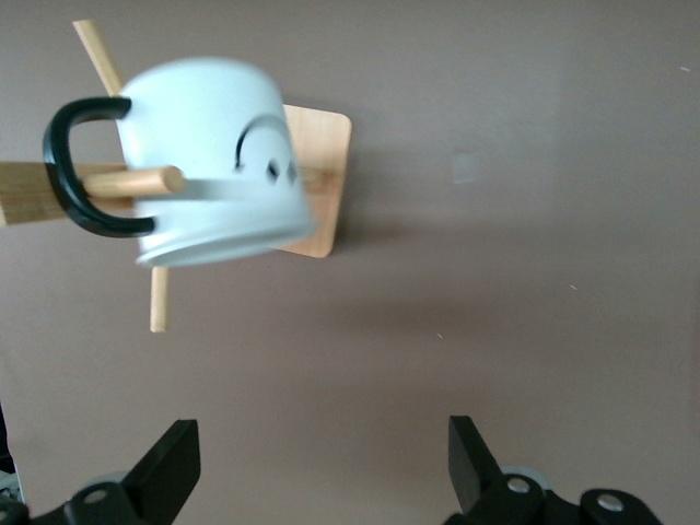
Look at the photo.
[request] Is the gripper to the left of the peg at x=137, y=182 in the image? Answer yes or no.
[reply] No
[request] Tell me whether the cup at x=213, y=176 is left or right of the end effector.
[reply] Left
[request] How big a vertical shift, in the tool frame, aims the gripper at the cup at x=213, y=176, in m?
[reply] Up 0.101 m
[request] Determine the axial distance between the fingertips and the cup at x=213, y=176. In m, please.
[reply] 0.041 m
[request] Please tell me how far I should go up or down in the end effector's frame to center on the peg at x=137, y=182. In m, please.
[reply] Up 0.095 m
